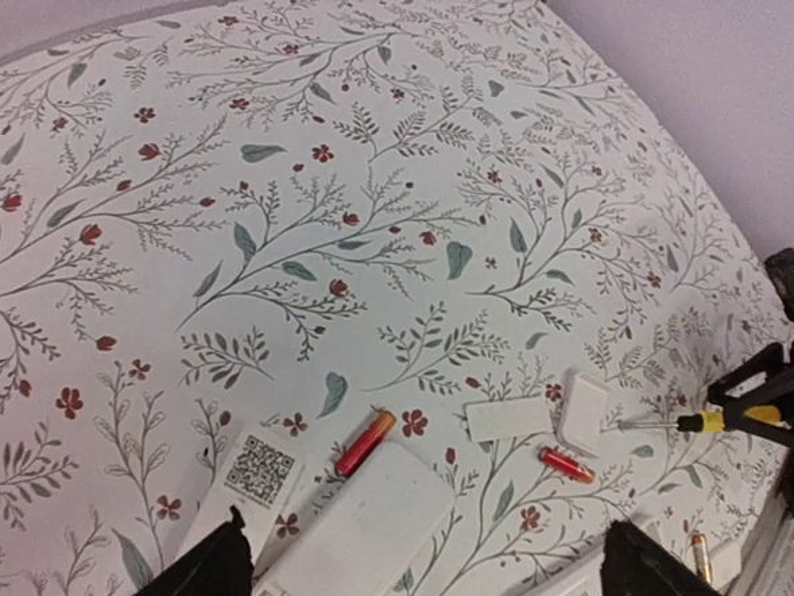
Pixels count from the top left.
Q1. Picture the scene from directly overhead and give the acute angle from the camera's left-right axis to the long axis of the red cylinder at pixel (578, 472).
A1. 25°.

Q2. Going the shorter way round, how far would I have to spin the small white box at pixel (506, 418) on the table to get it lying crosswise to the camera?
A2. 7°.

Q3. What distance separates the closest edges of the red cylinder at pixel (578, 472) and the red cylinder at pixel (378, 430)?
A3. 9.8 cm.

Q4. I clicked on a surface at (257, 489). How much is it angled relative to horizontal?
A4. 1°.

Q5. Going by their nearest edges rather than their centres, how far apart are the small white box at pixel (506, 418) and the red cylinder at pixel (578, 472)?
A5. 1.2 cm.

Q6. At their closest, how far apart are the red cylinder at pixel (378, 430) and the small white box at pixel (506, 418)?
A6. 4.9 cm.

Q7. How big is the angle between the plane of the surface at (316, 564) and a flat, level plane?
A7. 2°.

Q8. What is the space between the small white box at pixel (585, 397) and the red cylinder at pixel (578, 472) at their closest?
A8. 1.0 cm.

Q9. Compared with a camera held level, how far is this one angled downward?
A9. 59°.

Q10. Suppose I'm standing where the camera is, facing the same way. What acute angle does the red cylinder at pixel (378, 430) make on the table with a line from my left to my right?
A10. 50°.

